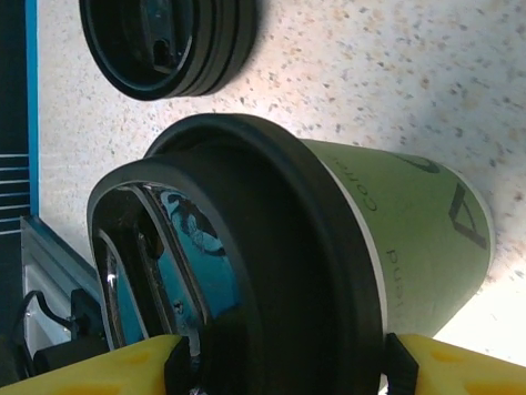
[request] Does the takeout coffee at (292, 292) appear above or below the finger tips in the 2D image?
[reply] Above.
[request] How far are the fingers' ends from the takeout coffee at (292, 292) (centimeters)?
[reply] 2.2 centimeters.
